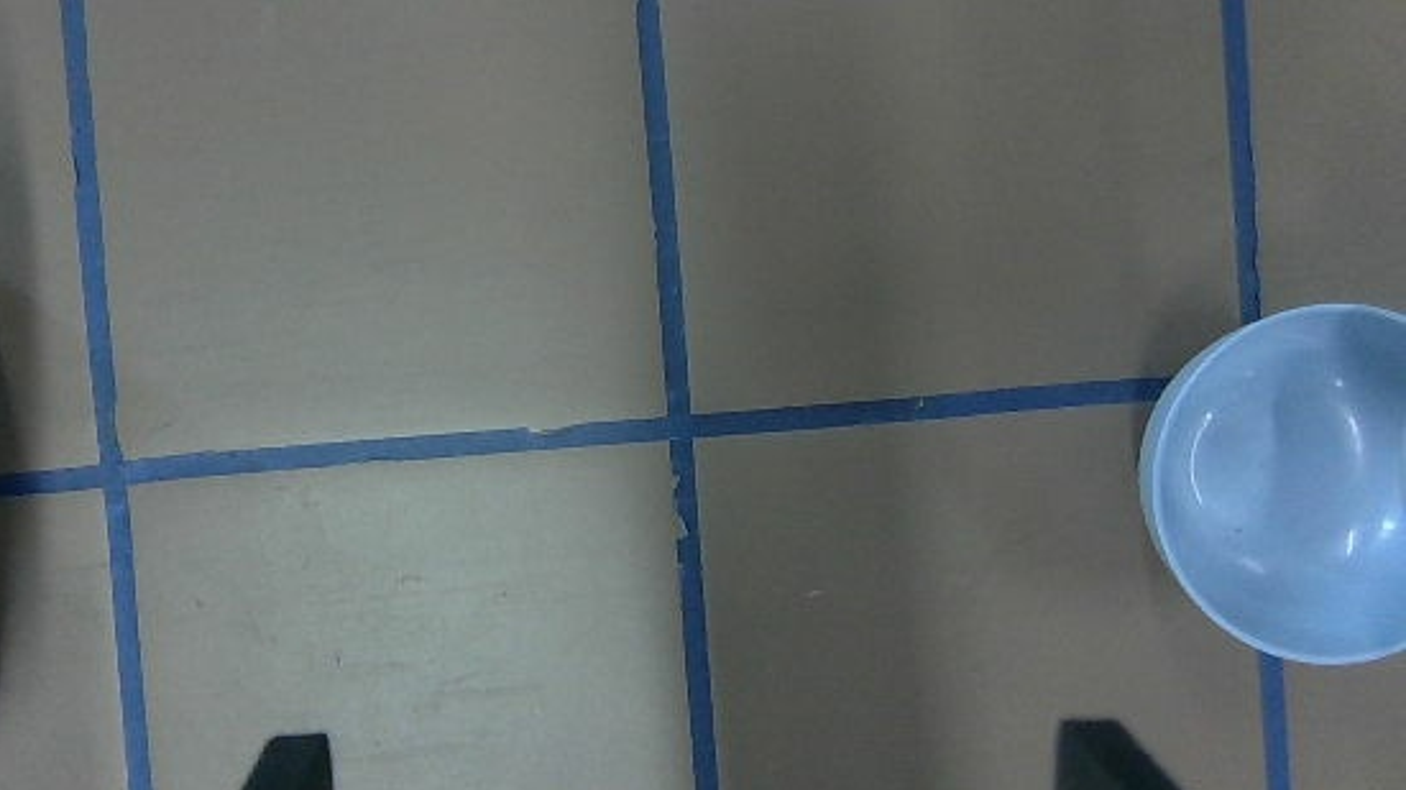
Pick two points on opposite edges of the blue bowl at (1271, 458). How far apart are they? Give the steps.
Actual size ≈ 12.5 cm
Opposite edges: (1273, 315), (1273, 653)
Apparent size = 653 - 315 = 338 px
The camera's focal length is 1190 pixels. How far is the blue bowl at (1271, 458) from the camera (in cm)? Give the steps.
Depth = focal length · actual size / apparent size = 1190 · 12.5 / 338 = 44.0 cm
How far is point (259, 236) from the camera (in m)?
0.50
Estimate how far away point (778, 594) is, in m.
0.50
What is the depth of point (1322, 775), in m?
0.50
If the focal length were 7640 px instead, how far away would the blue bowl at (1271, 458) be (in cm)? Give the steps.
Depth = focal length · actual size / apparent size = 7640 · 12.5 / 338 = 282.5 cm
